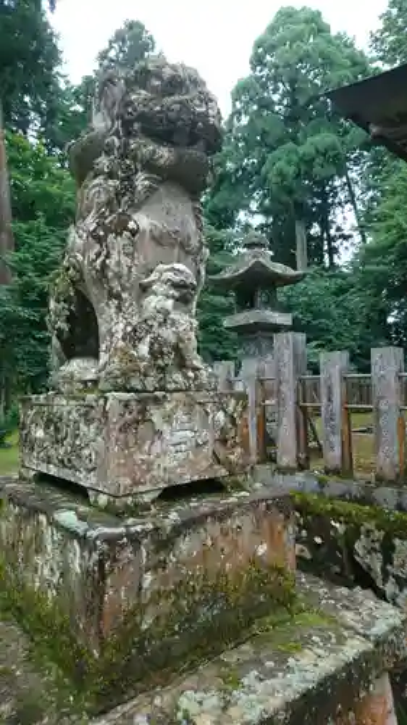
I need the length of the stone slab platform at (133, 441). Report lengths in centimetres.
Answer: About 72.3 cm.
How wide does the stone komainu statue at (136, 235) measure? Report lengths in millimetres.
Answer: About 449 mm.
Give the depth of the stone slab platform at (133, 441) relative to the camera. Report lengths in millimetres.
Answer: About 1837 mm.
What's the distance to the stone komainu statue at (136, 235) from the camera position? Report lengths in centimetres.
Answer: About 201.0 cm.
